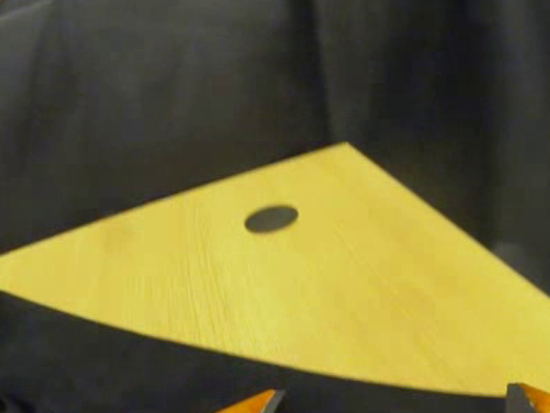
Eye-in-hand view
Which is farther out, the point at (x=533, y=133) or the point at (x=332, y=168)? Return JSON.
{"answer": "point at (x=533, y=133)"}
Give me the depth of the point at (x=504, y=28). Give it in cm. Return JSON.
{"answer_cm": 62.6}
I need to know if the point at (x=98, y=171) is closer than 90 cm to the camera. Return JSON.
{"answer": true}
